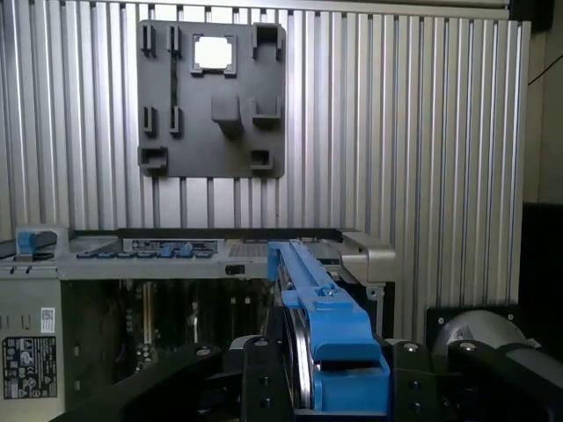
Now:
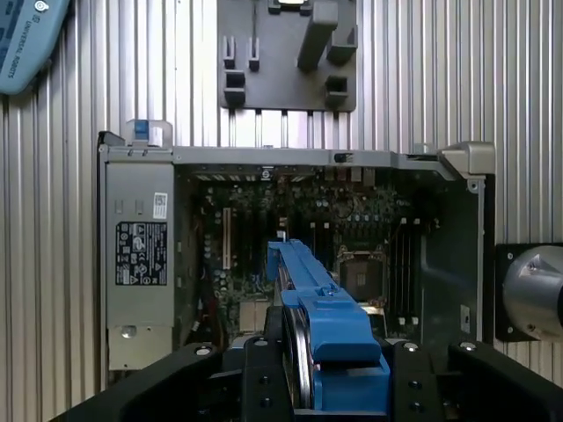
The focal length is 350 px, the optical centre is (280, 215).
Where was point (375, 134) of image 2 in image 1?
[304, 199]
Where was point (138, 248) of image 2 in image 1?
[26, 362]
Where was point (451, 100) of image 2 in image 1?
[386, 163]
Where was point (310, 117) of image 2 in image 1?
[236, 182]
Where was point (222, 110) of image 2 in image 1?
[145, 178]
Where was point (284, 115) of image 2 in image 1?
[210, 181]
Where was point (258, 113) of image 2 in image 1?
[182, 180]
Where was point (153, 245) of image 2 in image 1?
[42, 359]
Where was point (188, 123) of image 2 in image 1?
[111, 190]
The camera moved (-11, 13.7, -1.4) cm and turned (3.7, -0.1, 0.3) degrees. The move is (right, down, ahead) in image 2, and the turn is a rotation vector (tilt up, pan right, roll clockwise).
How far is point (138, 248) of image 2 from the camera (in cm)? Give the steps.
In image 1: (26, 362)
Lens distortion: small
Without the rotation = (26, 362) rotated by (-3.7, 0.1, -0.3) degrees = (20, 391)
Shift in y = 391 - 248 = 143 px
Pixels from centre = 391 - 215 = 176 px
Depth = (focal length * move down - pixels from centre * move ahead) / shift = (350 * 13.7 - 176 * (-1.4)) / 143 = (4795 - (-246.4)) / 143 = 5041.4 / 143 = 35.3 cm
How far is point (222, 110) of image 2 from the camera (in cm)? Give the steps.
In image 1: (145, 178)
Lens distortion: small
Without the rotation = (145, 178) rotated by (-3.7, 0.1, -0.3) degrees = (146, 201)
Shift in y = 201 - 110 = 91 px
Pixels from centre = 201 - 215 = -14 px
Depth = (focal length * move down - pixels from centre * move ahead) / shift = (350 * 13.7 - (-14) * (-1.4)) / 91 = (4795 - 19.6) / 91 = 4775.4 / 91 = 52.5 cm
